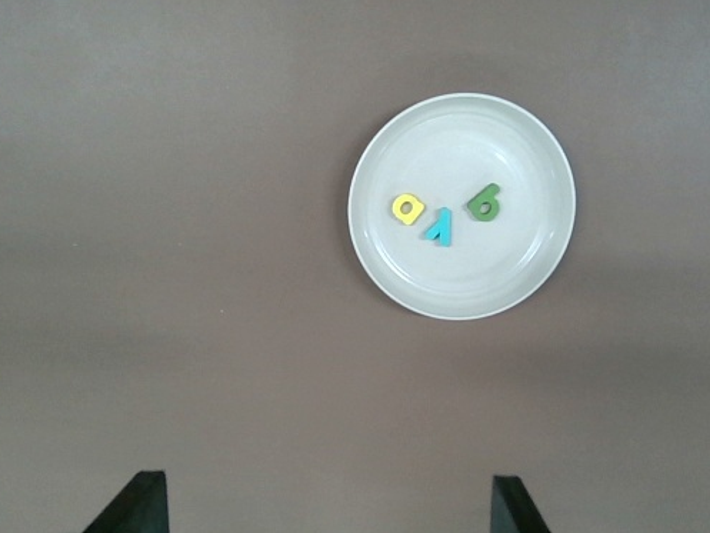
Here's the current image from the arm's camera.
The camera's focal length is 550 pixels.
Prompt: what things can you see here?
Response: a round white plate, a yellow, a blue and a green piece shaped like characters, and two dark gripper fingers.

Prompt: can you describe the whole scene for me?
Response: a round, pale plate sits on a plain grayish-brown surface, seen from above. three small colorful pieces, yellow, blue and green, lie on the plate. the tips of two dark gripper fingers poke in at the bottom edge.

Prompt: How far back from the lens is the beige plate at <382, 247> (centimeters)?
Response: 50.7

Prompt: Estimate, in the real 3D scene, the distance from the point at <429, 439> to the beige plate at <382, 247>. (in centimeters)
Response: 20.6

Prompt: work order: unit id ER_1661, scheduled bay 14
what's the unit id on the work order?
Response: ER_1661

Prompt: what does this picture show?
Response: it shows a white plate on a plain grayish-brown surface with three small colorful character-shaped pieces on it.

